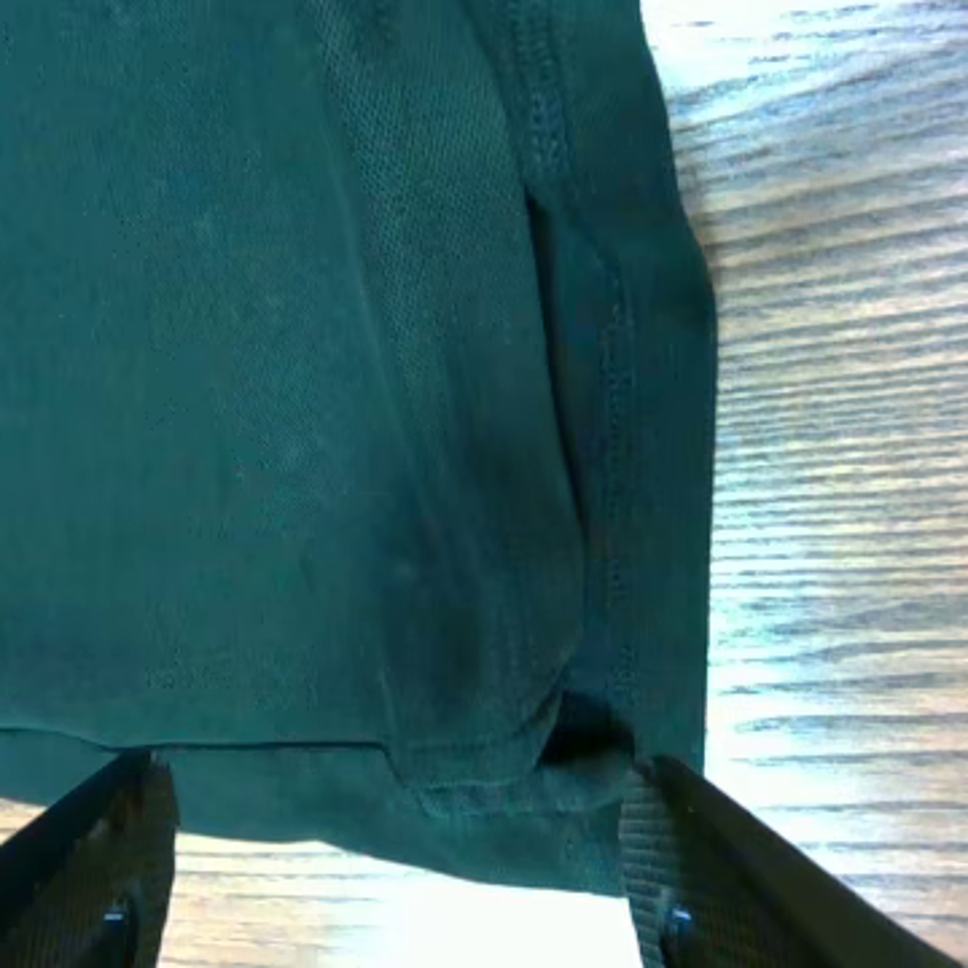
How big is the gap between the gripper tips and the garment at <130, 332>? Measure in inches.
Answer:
4.6 in.
